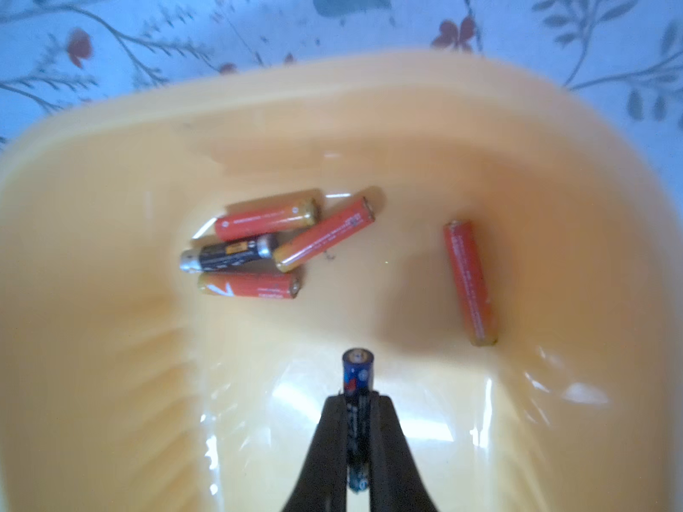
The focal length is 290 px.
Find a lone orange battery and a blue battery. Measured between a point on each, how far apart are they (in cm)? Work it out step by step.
Lone orange battery: pixel (468, 285), depth ≈ 10.6 cm
Blue battery: pixel (357, 370), depth ≈ 8.7 cm
Offset in the image plane ≈ 4.7 cm
Depth offset = 10.6 − 8.7 = 1.9 cm
Total distance = √(offset in the image plane² + depth offset²) = √(4.7² + 1.9²) = 5.1 cm
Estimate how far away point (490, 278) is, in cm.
11.2
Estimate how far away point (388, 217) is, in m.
0.117
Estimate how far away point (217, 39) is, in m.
0.126
